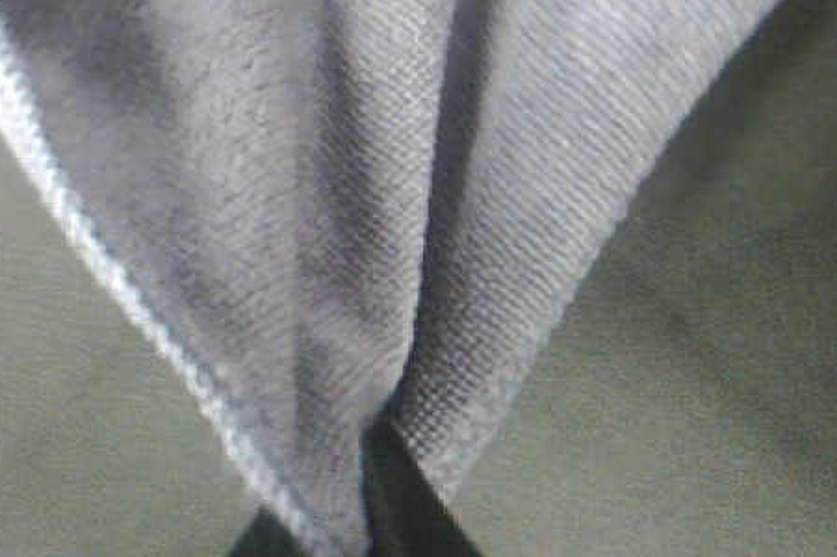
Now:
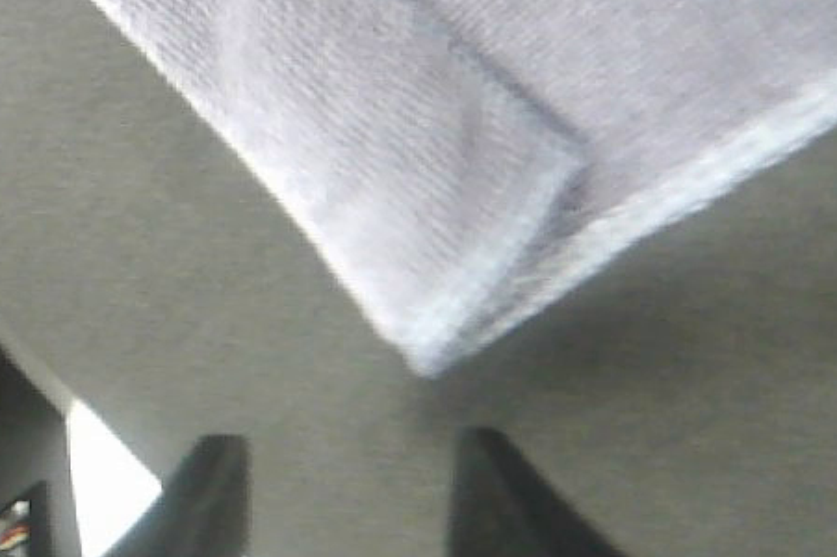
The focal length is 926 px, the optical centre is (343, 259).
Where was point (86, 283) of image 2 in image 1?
out of view
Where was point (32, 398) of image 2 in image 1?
out of view
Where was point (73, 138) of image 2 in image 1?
out of view
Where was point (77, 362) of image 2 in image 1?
out of view
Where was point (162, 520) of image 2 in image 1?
on the gripper
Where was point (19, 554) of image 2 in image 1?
out of view
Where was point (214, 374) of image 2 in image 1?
out of view
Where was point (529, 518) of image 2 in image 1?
on the gripper
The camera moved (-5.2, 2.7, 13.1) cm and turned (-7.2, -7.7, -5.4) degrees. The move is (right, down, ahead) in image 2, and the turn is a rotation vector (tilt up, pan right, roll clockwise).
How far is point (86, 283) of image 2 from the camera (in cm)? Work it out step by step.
Match in image 1: out of view, so can't triangulate
Depth by eye ~ 18.2 cm
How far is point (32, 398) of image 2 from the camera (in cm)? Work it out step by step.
Match in image 1: out of view, so can't triangulate
Depth by eye ~ 48.0 cm
